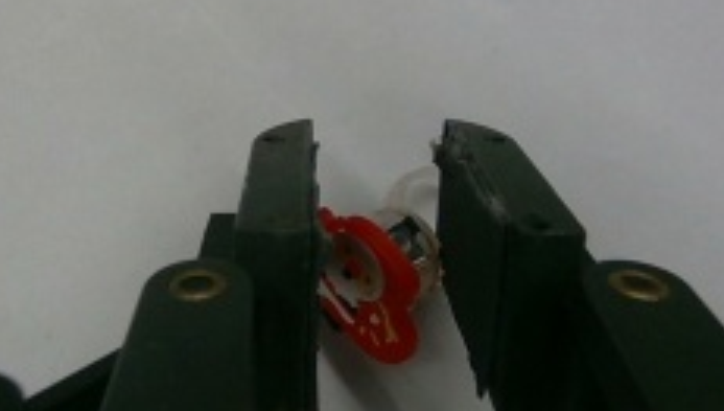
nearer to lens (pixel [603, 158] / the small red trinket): the small red trinket
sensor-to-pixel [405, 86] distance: 5.2 inches
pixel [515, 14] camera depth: 5.6 inches
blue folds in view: nope
